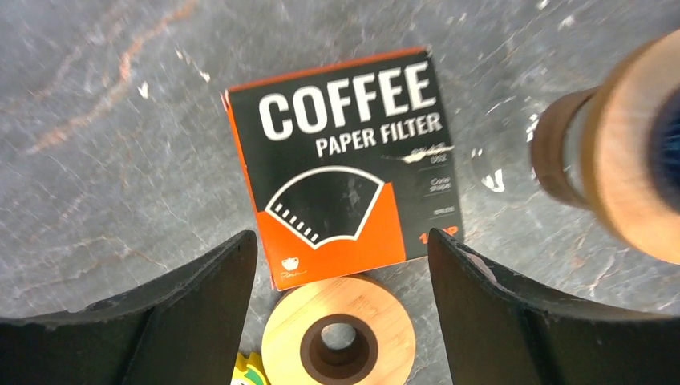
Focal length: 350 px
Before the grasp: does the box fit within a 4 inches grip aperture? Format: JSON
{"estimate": false}
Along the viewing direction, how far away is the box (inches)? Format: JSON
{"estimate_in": 8.6}
